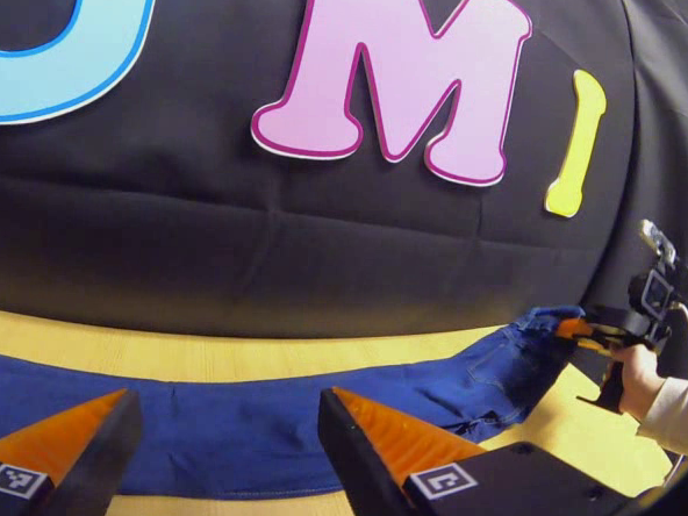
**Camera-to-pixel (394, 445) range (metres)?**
About 0.109 metres.

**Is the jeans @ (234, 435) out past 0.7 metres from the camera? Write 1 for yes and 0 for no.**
0

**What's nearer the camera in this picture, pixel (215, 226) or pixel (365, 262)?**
Pixel (215, 226).

